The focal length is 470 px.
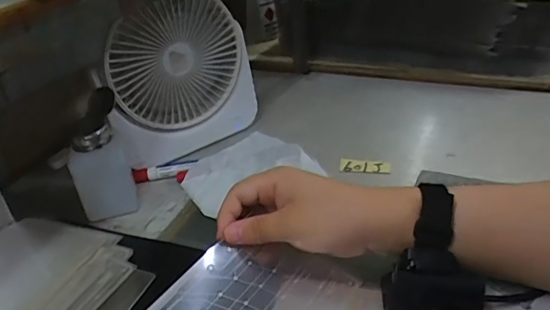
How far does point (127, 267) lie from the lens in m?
0.407

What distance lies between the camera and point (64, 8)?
1.046ft

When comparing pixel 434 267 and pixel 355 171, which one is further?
pixel 355 171

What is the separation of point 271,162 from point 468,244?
0.228m

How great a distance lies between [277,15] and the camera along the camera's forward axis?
0.897 meters

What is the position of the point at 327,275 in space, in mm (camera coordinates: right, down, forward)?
(45, 103, 401)

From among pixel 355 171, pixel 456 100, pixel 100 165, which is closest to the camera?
pixel 100 165

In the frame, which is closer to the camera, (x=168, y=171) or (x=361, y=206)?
(x=361, y=206)

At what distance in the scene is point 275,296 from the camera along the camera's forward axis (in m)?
0.369

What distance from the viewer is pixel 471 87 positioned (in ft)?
2.239

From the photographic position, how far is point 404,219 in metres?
0.361

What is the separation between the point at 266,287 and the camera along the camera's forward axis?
0.372m

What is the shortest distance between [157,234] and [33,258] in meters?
0.114

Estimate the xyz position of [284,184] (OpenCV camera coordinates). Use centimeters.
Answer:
(0.8, 2.4, 37.6)

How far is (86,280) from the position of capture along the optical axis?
1.289 ft

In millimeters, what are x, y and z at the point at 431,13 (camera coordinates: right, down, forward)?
(247, -222, 741)

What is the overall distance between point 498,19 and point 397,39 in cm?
15.3

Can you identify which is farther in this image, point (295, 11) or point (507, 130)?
point (295, 11)

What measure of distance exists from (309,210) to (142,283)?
0.172m

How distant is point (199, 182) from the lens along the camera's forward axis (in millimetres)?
528

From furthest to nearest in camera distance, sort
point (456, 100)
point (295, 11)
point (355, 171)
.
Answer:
point (295, 11) → point (456, 100) → point (355, 171)

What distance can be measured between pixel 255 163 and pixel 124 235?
160mm

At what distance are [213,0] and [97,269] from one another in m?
0.316
